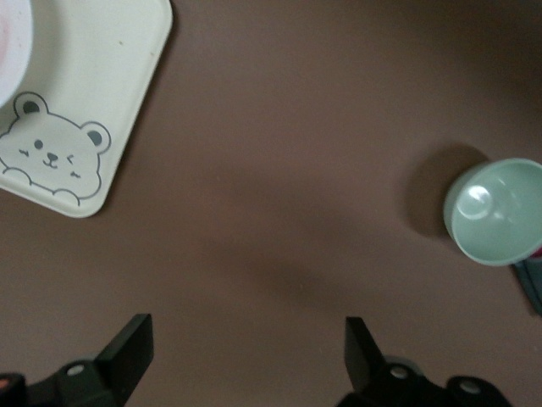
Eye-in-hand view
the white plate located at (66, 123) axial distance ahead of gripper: 0.208 metres
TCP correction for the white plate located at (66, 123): left by 0.212 metres, then up by 0.125 metres
